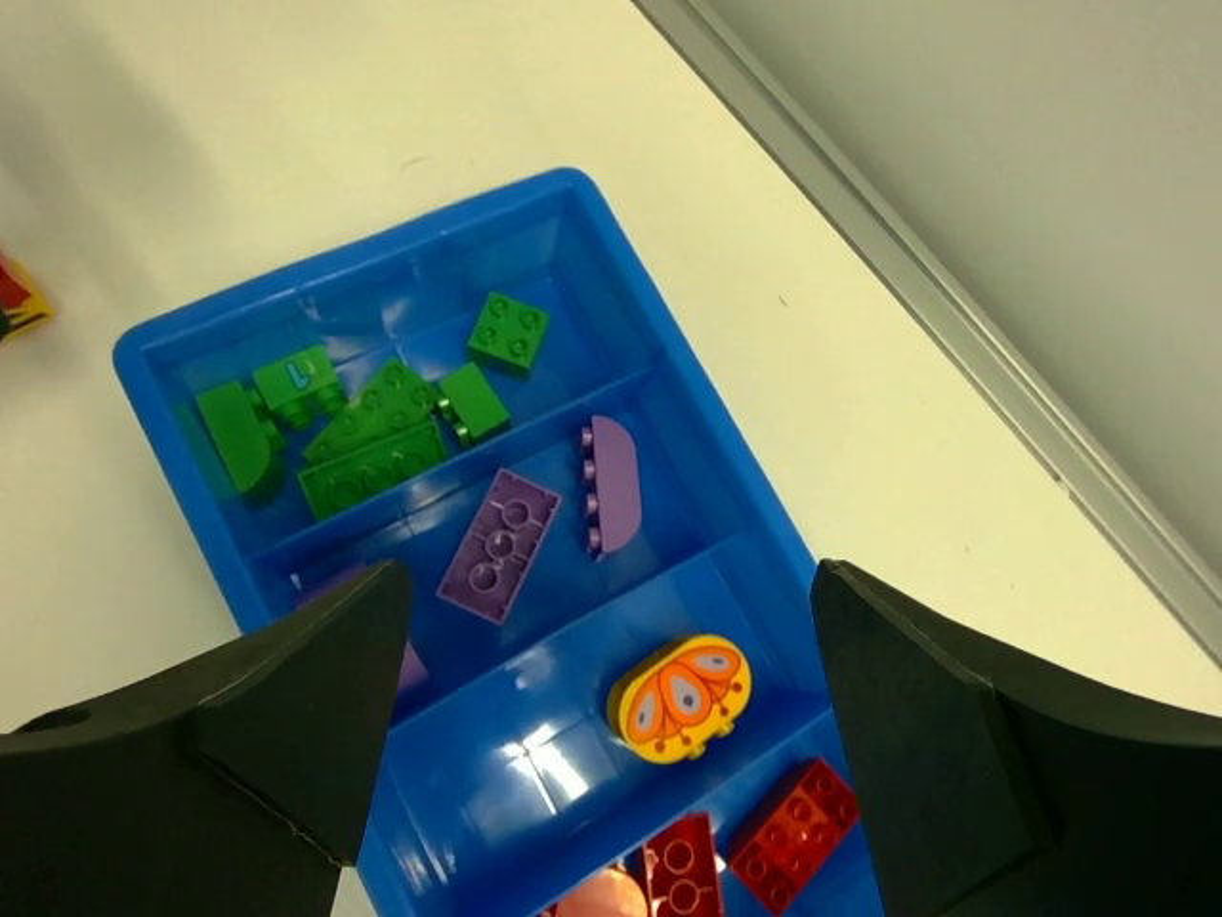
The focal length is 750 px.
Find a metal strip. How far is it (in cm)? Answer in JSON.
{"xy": [804, 151], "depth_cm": 45.7}
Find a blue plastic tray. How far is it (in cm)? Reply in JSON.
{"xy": [510, 793], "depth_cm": 33.0}
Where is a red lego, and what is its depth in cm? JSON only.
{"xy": [783, 845], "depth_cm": 32.8}
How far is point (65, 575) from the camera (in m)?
0.318
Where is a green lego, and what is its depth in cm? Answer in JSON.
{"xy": [506, 339], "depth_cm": 36.0}
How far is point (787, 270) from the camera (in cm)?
43.1
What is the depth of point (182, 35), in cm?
38.9
